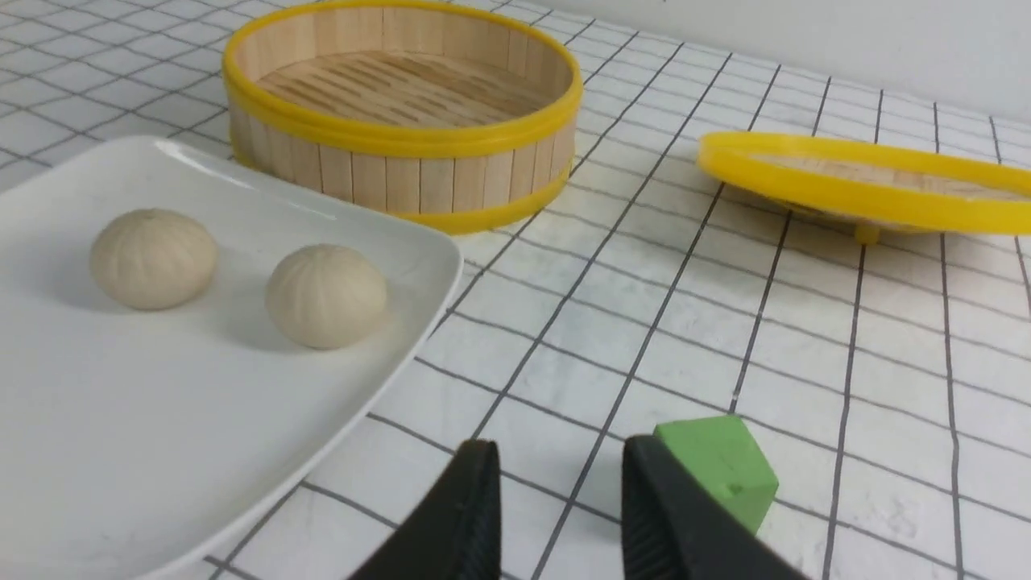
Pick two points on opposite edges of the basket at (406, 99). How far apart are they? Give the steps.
Real span ≈ 21.8 cm
Opposite edges: (224, 54), (574, 152)
Span in pixels = sqrt((574 - 224)^2 + (152 - 54)^2) = 363 px
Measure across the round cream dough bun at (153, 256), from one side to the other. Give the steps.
Real span ≈ 4.6 cm
Opposite edges: (153, 209), (153, 309)
Span in pixels = 309 - 209 = 100 px
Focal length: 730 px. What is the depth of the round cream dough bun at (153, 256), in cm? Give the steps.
Distance = focal length * real span / span in pixels = 730 * 4.6 / 100 = 33.6 cm
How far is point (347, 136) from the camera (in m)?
0.387
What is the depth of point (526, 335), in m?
0.361
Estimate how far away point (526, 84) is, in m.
0.533
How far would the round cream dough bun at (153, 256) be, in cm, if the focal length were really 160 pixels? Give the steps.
Distance = focal length * real span / span in pixels = 160 * 4.6 / 100 = 7.4 cm
